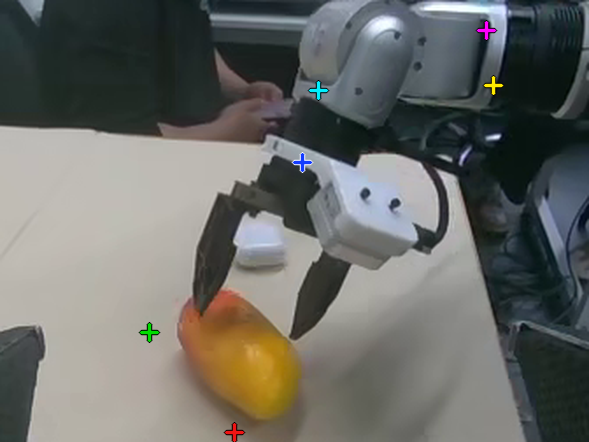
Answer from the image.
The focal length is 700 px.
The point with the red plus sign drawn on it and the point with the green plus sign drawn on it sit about four inches from each other.
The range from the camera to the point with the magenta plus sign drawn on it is sixteen inches.
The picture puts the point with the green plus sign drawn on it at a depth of eighteen inches.
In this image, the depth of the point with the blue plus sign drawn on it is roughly fifteen inches.
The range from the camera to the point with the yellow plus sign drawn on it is sixteen inches.
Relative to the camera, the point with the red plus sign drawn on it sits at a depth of fifteen inches.
